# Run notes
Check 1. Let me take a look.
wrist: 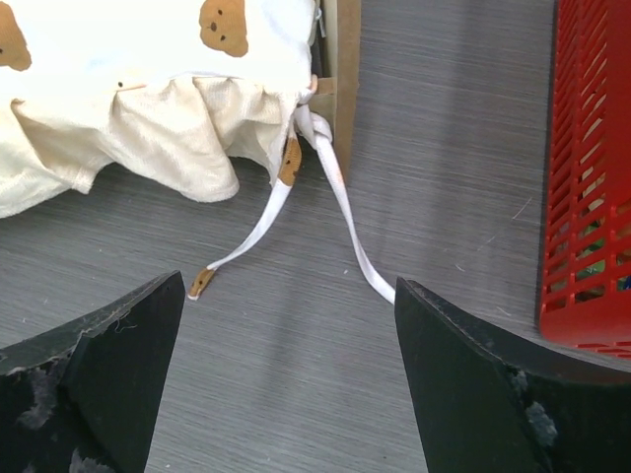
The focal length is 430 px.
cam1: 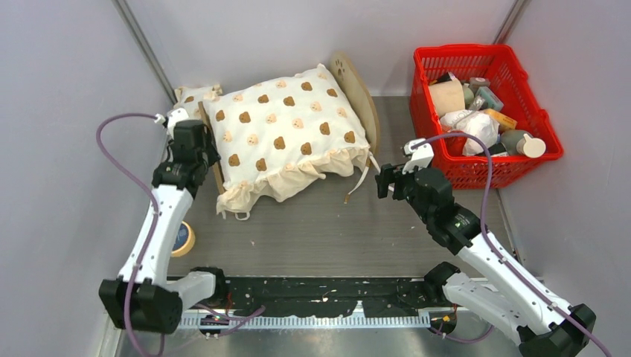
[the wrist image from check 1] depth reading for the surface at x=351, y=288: 0.360 m
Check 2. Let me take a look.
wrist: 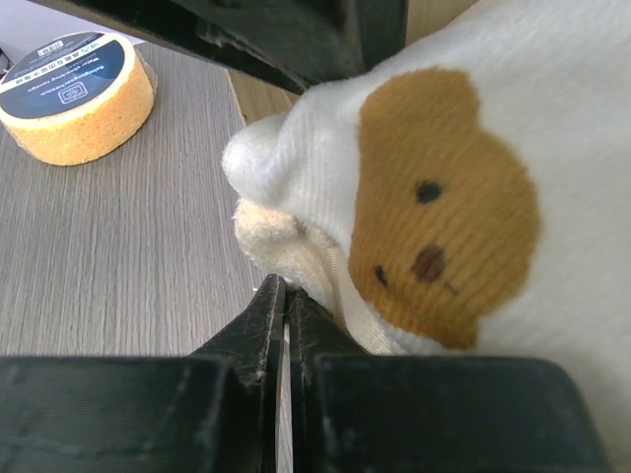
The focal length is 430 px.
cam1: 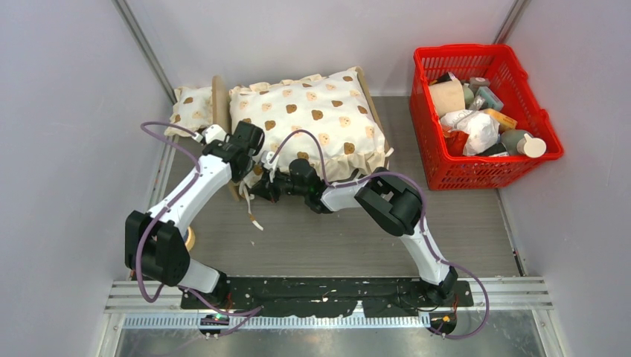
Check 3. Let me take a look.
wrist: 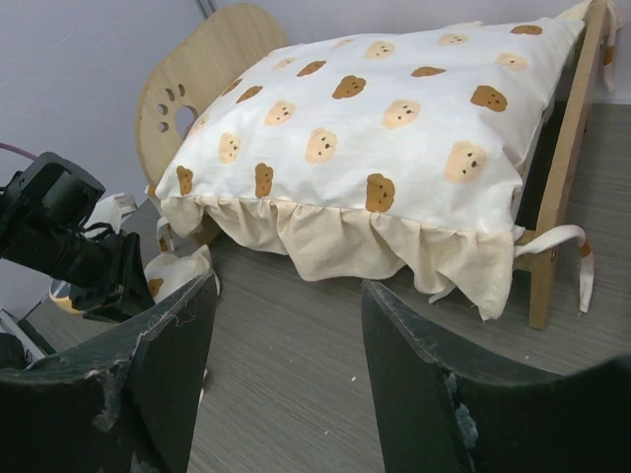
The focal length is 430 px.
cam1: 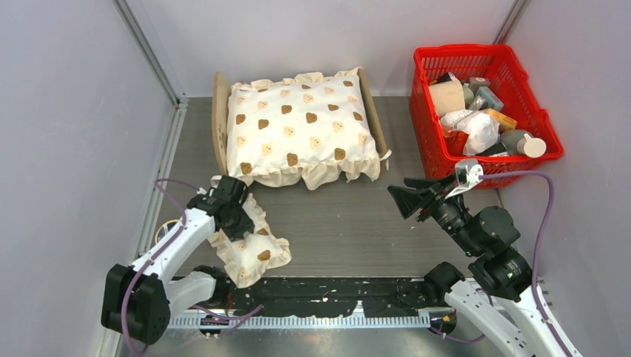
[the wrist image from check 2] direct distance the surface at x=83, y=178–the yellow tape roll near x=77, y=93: 0.058 m
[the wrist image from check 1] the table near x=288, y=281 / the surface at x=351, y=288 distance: 0.053 m
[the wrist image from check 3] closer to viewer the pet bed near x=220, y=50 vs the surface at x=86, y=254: the surface at x=86, y=254
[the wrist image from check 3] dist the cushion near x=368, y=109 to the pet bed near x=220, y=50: 0.336 m
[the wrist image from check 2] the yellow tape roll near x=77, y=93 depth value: 0.282 m
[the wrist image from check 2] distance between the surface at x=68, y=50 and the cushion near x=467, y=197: 0.355 m
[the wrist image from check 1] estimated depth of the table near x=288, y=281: 0.363 m
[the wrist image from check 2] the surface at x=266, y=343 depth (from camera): 0.087 m
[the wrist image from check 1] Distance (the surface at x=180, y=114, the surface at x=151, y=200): 0.137 m
